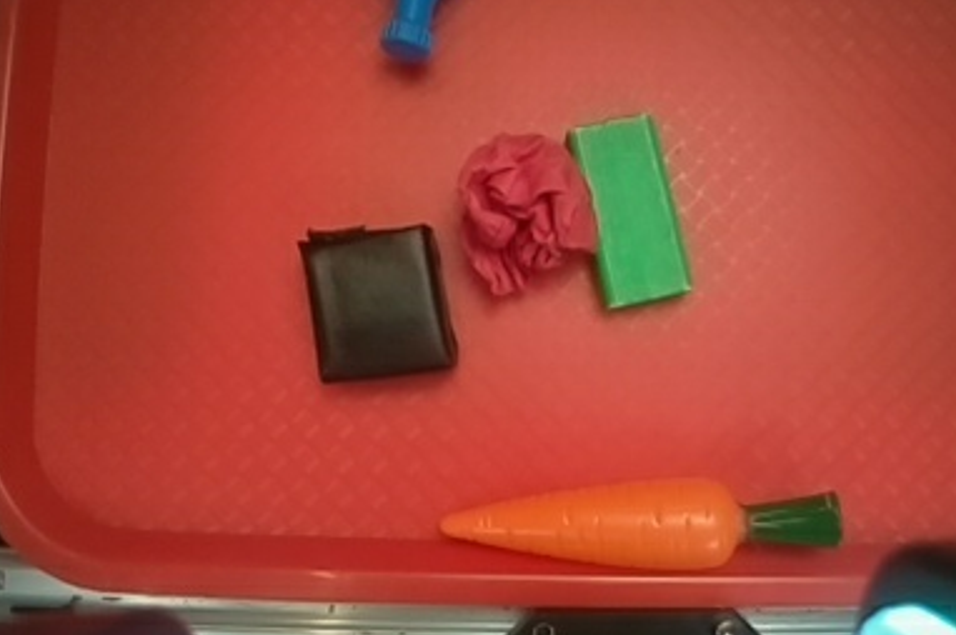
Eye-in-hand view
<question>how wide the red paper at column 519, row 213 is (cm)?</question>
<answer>about 4.0 centimetres</answer>
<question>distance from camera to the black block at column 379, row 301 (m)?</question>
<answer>about 0.258 metres</answer>
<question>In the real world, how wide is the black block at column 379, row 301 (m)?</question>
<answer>about 0.041 metres</answer>
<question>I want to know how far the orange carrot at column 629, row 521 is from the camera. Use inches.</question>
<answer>about 10.1 inches</answer>
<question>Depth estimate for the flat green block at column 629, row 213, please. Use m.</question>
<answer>about 0.269 metres</answer>
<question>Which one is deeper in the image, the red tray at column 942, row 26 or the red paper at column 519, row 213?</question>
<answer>the red tray</answer>
